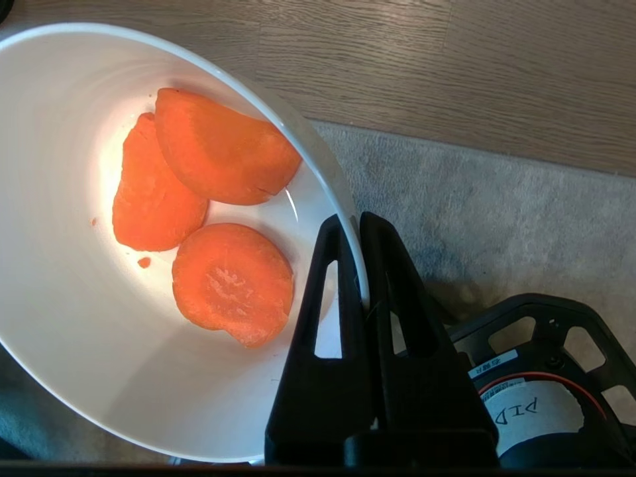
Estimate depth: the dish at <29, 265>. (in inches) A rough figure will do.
6 inches

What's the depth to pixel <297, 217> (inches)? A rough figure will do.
6 inches

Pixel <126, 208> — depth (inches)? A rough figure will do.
6 inches

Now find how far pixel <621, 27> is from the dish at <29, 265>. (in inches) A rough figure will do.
33 inches

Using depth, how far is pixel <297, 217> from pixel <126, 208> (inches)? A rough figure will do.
2 inches

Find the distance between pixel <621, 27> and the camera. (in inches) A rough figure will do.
25 inches

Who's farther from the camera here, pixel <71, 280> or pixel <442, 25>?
Pixel <442, 25>

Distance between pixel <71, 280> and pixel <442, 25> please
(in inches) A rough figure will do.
27 inches

